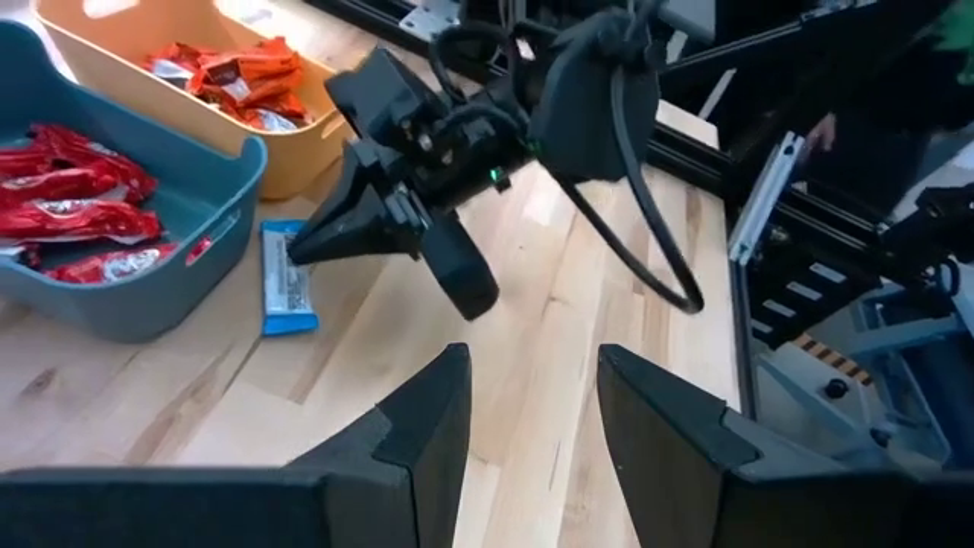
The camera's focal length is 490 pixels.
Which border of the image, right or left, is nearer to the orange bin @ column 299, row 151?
left

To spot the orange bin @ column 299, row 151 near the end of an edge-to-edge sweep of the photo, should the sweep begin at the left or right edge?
right

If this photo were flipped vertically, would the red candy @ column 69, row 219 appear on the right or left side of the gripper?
left

